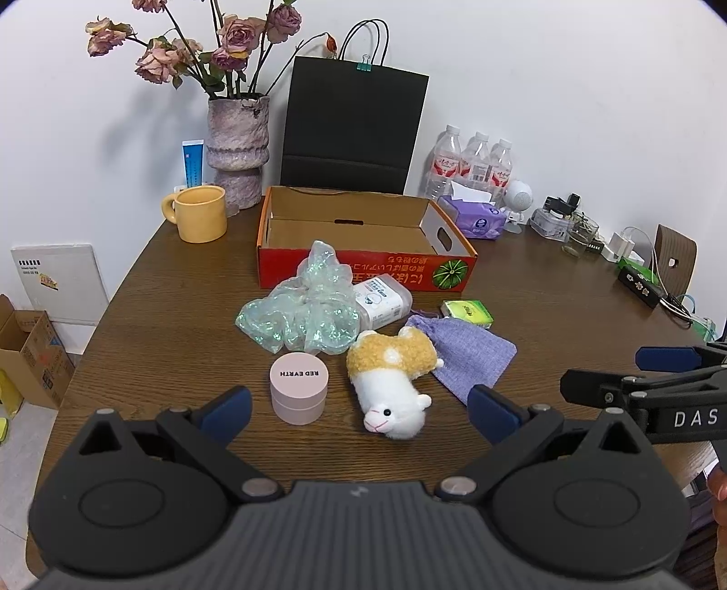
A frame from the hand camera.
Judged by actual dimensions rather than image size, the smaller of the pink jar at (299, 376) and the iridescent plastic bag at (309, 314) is the pink jar.
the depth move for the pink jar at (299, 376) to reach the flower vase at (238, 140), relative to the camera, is farther
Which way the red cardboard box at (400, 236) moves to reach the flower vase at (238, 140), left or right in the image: left.
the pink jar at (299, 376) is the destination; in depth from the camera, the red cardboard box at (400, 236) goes closer
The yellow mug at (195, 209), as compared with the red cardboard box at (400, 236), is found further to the left in the image.
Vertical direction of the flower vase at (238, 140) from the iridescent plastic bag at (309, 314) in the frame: up
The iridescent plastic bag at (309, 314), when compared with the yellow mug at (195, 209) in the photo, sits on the right.
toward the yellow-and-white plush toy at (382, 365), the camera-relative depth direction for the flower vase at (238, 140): closer
